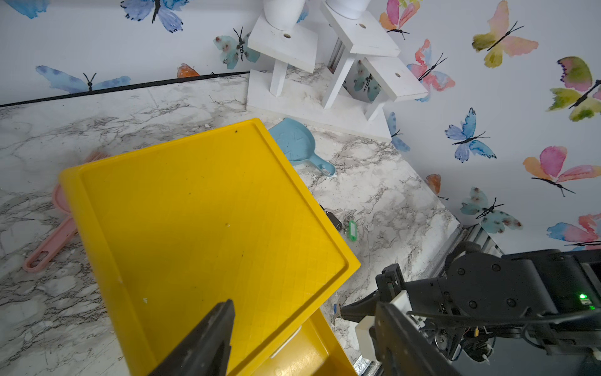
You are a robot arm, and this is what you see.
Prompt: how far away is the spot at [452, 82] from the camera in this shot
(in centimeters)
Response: 58.7 cm

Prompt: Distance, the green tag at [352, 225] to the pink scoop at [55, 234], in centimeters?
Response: 52.4 cm

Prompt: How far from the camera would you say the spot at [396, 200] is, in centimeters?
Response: 59.0 cm

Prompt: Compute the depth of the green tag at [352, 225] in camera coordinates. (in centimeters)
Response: 50.1 cm

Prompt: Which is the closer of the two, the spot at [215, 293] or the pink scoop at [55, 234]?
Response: the spot at [215, 293]

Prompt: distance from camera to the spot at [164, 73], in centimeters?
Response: 51.8 cm

